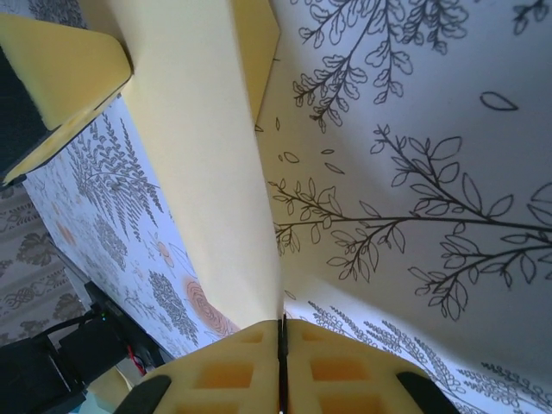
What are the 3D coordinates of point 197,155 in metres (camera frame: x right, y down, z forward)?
(-0.029, -0.019, 0.122)

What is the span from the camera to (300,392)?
0.06 meters

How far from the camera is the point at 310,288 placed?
114 millimetres

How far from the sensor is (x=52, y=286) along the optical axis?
0.65 meters

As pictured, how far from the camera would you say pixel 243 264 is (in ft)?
0.41

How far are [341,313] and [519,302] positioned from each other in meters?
0.05

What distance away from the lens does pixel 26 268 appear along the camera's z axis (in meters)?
0.61

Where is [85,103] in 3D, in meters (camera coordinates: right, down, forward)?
(-0.065, -0.035, 0.113)

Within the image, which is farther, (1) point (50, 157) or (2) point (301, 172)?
(1) point (50, 157)

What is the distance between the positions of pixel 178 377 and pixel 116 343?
0.40 meters

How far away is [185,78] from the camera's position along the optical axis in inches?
4.23

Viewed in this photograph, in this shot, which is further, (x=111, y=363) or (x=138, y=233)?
(x=111, y=363)

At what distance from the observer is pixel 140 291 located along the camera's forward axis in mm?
293

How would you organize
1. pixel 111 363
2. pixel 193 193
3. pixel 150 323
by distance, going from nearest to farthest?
pixel 193 193 < pixel 150 323 < pixel 111 363

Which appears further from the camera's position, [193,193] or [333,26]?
[193,193]

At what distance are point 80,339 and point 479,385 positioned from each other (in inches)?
16.54

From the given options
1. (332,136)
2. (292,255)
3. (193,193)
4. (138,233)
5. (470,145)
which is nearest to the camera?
(470,145)

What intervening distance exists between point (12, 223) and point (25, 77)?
624 mm

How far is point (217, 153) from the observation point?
0.11m

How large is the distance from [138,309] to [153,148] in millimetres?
240

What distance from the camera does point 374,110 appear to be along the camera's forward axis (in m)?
0.07

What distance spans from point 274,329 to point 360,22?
71 millimetres

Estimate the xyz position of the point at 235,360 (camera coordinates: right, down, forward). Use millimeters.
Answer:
(-9, 32, 70)
